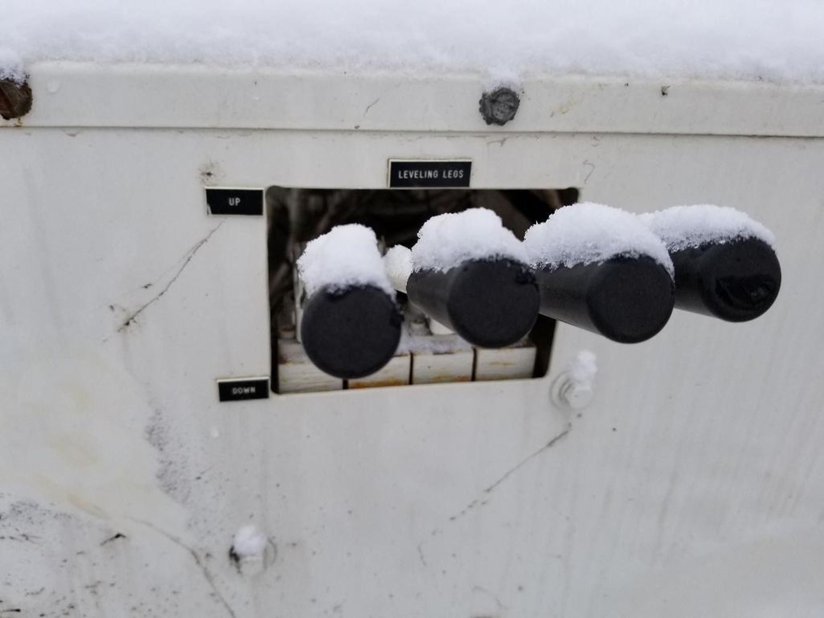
Operator: For this photo, is the control lever seen at (349,303) or the black and white label seen at (428,174) closer to the camera?
Robot: control lever
Operator: Is the control lever seen at (349,303)'s width bigger than 1.3 centimetres?
Robot: yes
Operator: Width across the snow-covered bolt seen at (576,382), please. (in cm) Number only.
Robot: 1.9
Operator: From this vantage point, how far off is the recessed control panel opening seen at (417,327)? (in cm) Number only.
Robot: 47.5
